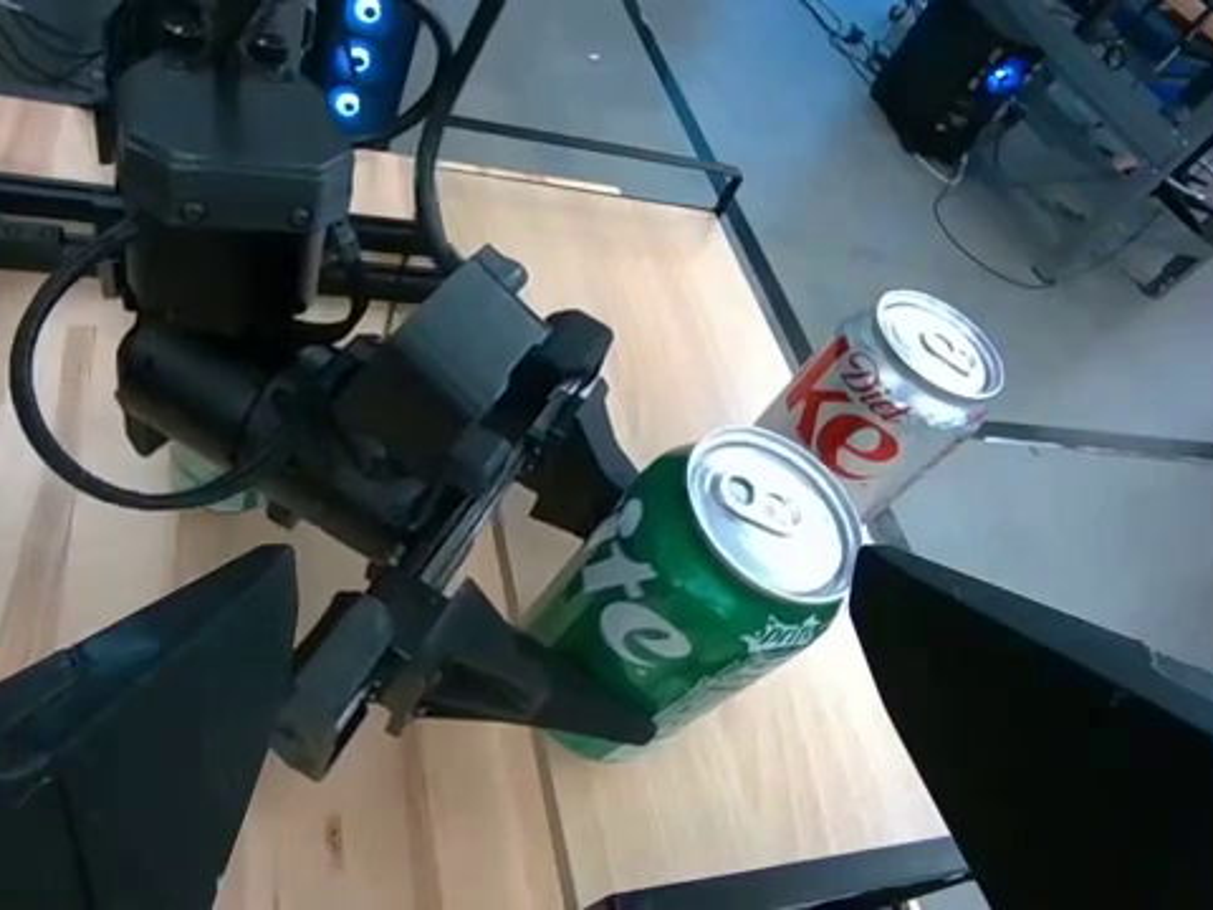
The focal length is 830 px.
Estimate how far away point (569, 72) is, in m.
2.786
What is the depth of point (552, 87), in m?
2.688
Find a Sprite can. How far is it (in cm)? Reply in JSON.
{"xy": [708, 590], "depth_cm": 20.6}
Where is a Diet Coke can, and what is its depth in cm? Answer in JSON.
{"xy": [883, 388], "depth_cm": 30.0}
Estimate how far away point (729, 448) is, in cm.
22.7
